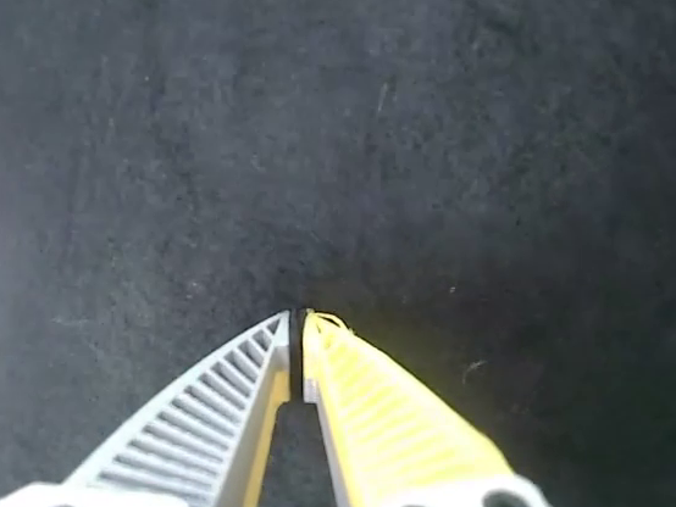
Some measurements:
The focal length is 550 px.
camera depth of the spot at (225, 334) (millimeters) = 167
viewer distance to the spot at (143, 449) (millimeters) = 87
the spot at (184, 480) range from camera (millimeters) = 82
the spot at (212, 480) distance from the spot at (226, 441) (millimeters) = 8
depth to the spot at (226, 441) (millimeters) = 90
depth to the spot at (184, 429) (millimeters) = 92
